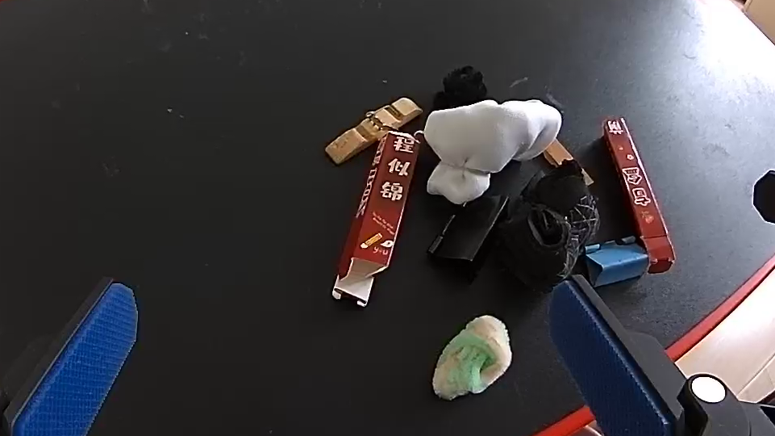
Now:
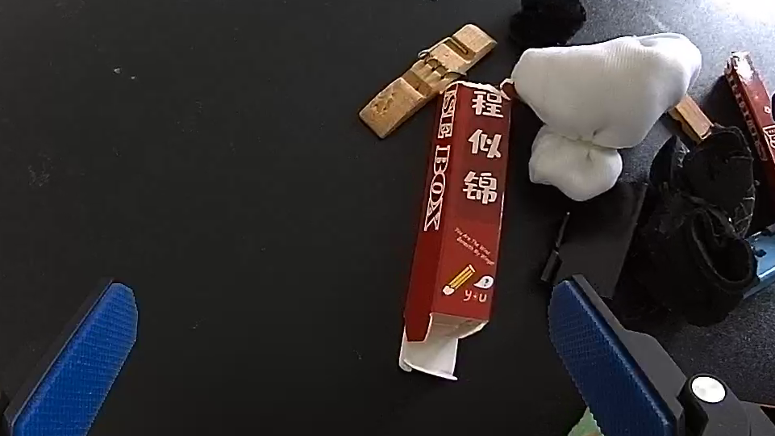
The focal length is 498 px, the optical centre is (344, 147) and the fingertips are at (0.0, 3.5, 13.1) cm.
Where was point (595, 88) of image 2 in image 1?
[463, 131]
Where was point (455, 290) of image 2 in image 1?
[368, 246]
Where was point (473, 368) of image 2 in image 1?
[381, 303]
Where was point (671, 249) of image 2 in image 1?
[515, 234]
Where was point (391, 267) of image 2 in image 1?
[335, 237]
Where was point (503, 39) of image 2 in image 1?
[428, 108]
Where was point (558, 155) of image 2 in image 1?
[444, 175]
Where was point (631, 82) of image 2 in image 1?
[485, 127]
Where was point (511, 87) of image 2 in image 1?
[421, 135]
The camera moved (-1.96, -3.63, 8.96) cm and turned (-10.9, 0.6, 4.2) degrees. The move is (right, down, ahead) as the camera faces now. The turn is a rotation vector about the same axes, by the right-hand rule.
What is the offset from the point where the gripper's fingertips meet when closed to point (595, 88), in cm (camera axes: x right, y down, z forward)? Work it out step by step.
In image 1: (463, 131)
Lens distortion: too large to triangulate
Estimated depth ≈ 12.3 cm
Right of the camera ≈ 6.9 cm
Down from the camera ≈ -1.6 cm
From the fingertips = (right, down, depth) - fingertips = (6.9, -1.6, 12.3) - (0.0, 3.5, 13.1) = (6.9, -5.1, -0.8) cm
Would closing now pinch that exact spot? no
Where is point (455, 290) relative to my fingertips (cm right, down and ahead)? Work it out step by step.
In image 1: (368, 246)
Lens distortion: small
Without the rotation = (368, 246) rotated by (10.9, -0.6, -4.2) degrees = (366, 148)
Shift in y = 148 - 290 = -142 px
Pixels from centre = 148 - 147 = 1 px
Depth = (focal length * move down - pixels from centre * move ahead) / shift = (498 * (-3.63) - 1 * 8.96) / (-142) = (-1807.74 - 8.96) / (-142) = -1816.7 / (-142) = 12.8 cm
Right of the camera ≈ 3.0 cm
Down from the camera ≈ 3.8 cm
From the fingertips = (right, down, depth) - fingertips = (3.0, 3.8, 12.8) - (0.0, 3.5, 13.1) = (3.0, 0.3, -0.3) cm
Would closing now pinch that exact spot? maybe
